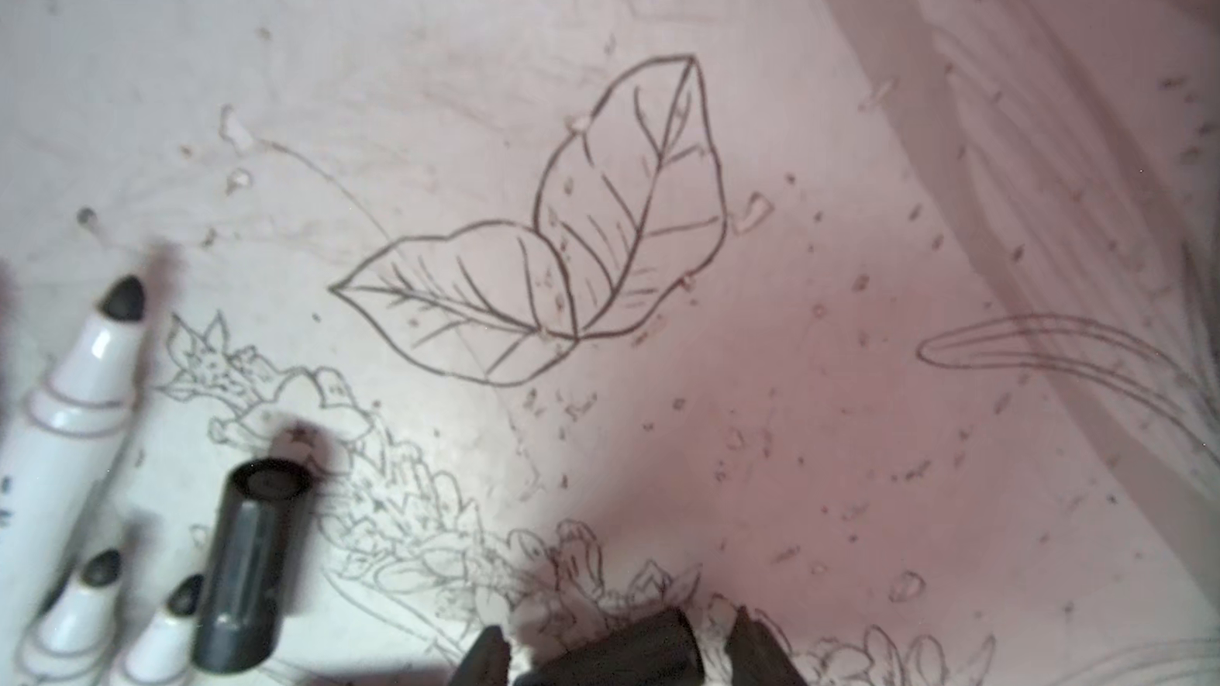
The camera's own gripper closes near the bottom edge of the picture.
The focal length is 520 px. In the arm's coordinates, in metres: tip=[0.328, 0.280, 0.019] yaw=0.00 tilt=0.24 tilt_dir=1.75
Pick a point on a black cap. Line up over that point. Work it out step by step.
Black cap: pixel (606, 683)
Going straight down, the gripper lands at: (614, 650)
Gap right in the image ≈ -0.002 m
Gap up in the image ≈ -0.005 m
Image right, in the arm's axes = (cos(yaw), sin(yaw)) = (cos(0.00), sin(0.00)) = (1.000, 0.000)
Image up, in the arm's axes = (-sin(yaw), cos(yaw)) = (0.000, 1.000)
Move = gap right * image right + gap up * image up = -0.002 * (1.000, 0.000) + (-0.005) * (0.000, 1.000) = (-0.002, -0.005) m
Target = tip + move = (0.328, 0.280) + (-0.002, -0.005) = (0.326, 0.275) m
Distance to move = sqrt((-0.002)^2 + (-0.005)^2) = 0.005 m
Lined up before moving (within 0.02 m)? 0.005 < 0.02, so yes
